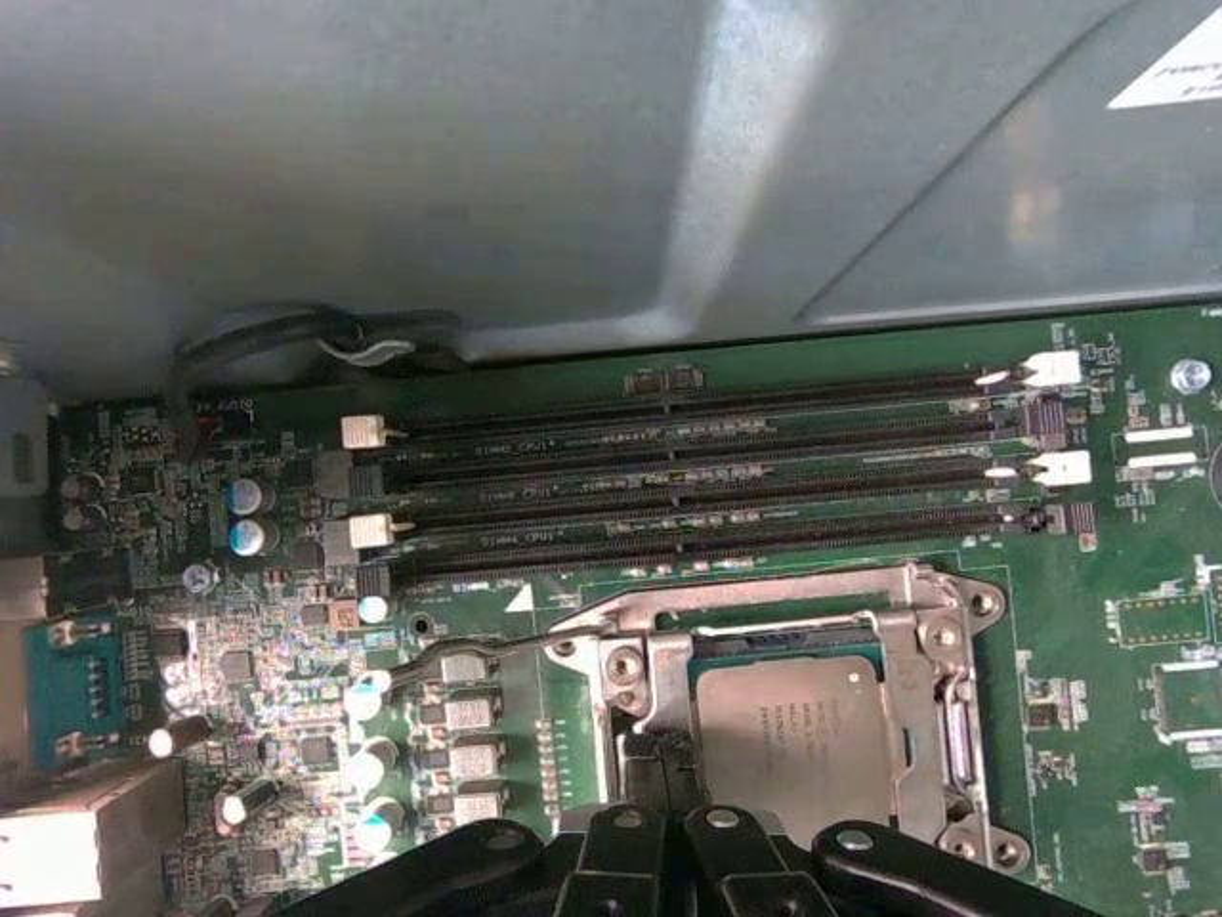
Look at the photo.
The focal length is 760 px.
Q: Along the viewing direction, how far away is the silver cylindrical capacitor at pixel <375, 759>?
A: 16.1 cm
